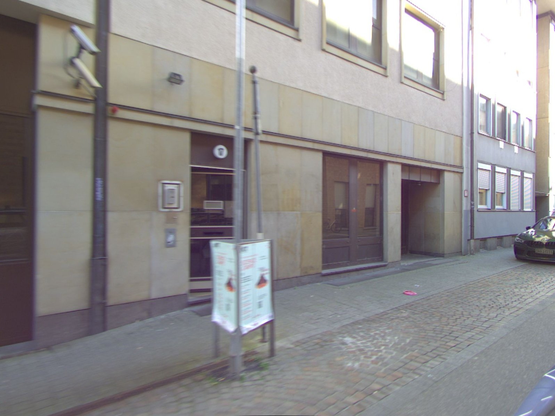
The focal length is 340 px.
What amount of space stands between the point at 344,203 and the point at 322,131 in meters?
2.01

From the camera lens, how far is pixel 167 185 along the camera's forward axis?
534 centimetres

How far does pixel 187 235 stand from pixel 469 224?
10066mm

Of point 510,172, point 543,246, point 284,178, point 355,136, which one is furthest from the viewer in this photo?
point 510,172

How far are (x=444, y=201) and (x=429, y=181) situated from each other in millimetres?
843

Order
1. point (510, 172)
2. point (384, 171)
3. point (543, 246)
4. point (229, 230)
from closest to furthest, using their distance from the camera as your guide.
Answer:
1. point (229, 230)
2. point (384, 171)
3. point (543, 246)
4. point (510, 172)

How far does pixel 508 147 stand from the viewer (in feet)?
45.5

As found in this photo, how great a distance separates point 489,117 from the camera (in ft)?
42.5

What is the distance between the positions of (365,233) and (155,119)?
5982mm

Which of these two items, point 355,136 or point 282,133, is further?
point 355,136

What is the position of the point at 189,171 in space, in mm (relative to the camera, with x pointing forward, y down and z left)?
(5700, -581, 1467)

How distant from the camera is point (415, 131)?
967 cm

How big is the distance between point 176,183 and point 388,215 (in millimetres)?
5700

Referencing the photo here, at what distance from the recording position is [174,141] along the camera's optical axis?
540 cm

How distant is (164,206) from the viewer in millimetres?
5339

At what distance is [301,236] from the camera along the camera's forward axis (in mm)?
7062

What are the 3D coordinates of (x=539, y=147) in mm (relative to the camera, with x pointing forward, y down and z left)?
(17941, -3049, -13725)

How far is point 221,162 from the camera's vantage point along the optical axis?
19.8ft

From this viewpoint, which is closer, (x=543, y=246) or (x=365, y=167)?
(x=365, y=167)

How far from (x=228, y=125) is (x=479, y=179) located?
400 inches

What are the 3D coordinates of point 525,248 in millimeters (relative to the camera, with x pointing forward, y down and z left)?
(10816, 1230, -7795)

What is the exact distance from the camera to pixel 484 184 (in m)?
12.5
